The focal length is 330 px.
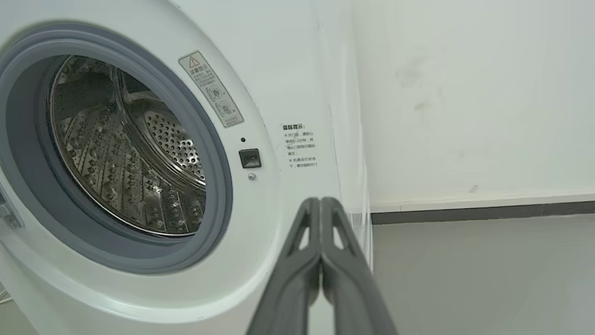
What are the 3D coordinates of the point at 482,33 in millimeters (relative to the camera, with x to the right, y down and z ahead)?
(450, -328, 782)

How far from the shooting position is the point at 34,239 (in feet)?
1.715

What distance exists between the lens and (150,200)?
30.80 inches

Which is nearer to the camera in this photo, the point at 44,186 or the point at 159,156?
the point at 44,186

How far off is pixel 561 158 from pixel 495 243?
0.291 m

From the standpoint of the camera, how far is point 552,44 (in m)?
0.750

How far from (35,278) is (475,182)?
1030mm

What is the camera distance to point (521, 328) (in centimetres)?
60.6

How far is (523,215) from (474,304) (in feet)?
1.287

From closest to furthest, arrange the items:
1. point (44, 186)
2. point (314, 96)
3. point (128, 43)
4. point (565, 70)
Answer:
point (314, 96) < point (128, 43) < point (44, 186) < point (565, 70)

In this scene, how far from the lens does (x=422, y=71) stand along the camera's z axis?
2.787 ft

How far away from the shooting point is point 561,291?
0.665 metres

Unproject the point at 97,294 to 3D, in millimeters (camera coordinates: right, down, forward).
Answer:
(-334, 212, 540)

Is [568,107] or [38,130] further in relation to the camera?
[568,107]

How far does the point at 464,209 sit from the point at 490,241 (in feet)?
0.406

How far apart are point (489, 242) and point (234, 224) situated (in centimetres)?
77.0

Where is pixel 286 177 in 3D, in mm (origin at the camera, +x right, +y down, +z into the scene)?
(-12, 11, 353)

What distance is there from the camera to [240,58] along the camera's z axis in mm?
314

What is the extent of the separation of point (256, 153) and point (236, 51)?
4.31 inches

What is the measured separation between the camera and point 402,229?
1.007 m

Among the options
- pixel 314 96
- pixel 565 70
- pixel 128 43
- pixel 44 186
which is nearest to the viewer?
pixel 314 96

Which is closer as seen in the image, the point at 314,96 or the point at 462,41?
the point at 314,96

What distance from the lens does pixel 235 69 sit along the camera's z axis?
0.319m
